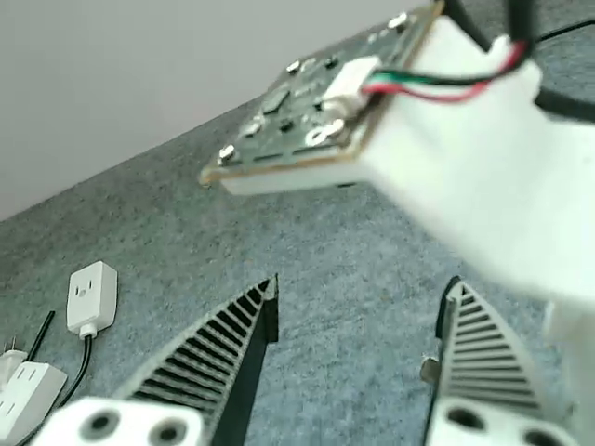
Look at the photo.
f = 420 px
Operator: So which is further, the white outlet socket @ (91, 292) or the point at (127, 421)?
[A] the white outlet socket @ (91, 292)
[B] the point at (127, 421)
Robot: A
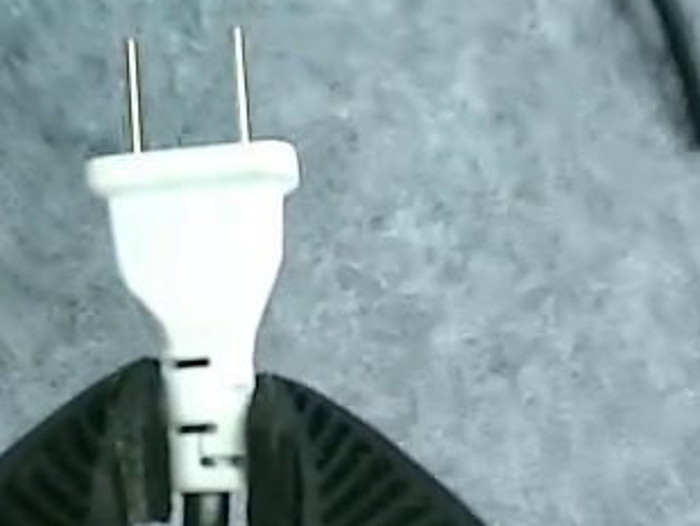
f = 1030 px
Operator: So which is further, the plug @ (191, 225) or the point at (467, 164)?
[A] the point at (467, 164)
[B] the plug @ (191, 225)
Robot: A
